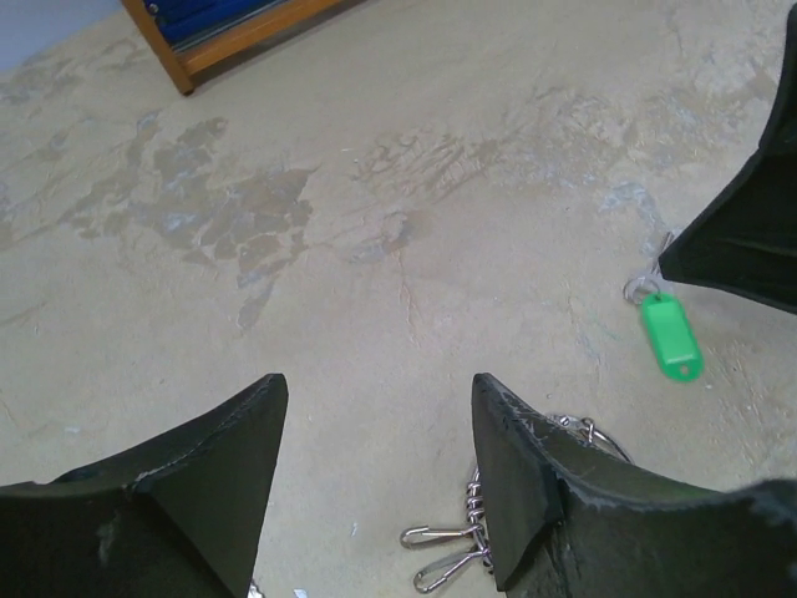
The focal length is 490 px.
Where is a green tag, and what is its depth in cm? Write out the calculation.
Position in the image: (676, 349)
Opposite edges: (654, 294), (689, 381)
Size in the image = sqrt((689 - 654)^2 + (381 - 294)^2) = 94 px
Physical size ≈ 4.9 cm
Distance from the camera = focal length * physical size / size in the image = 490 * 4.9 / 94 = 25.5 cm
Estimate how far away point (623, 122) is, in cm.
31.7
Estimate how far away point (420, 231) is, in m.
0.298
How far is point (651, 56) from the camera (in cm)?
33.9
